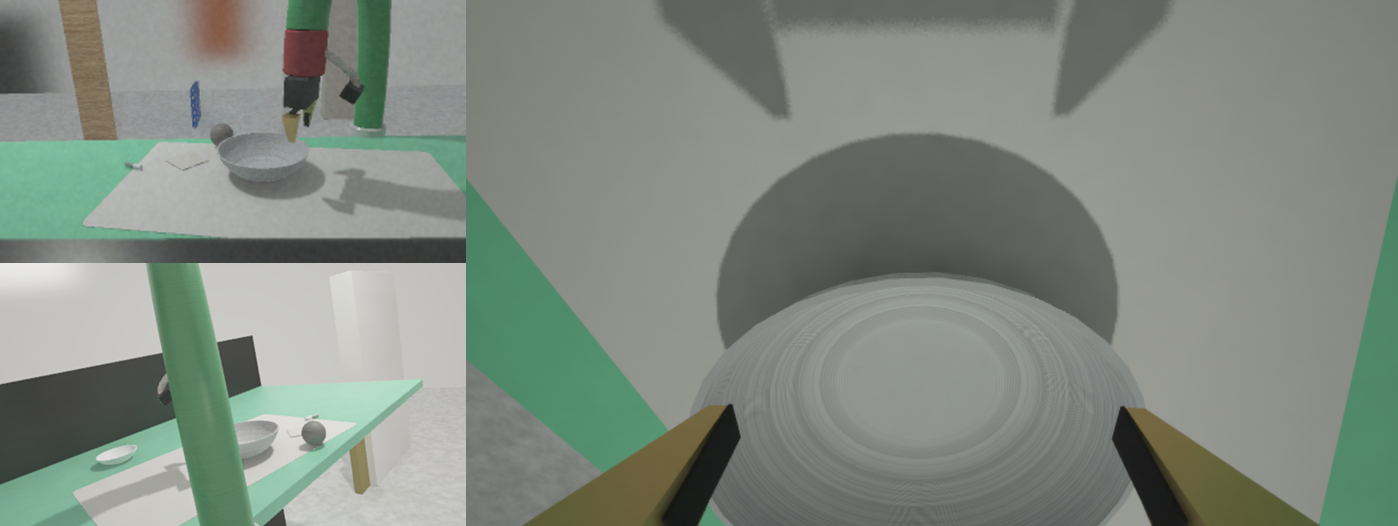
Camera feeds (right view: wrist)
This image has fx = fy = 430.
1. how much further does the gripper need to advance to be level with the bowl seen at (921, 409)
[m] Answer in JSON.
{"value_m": 0.092}
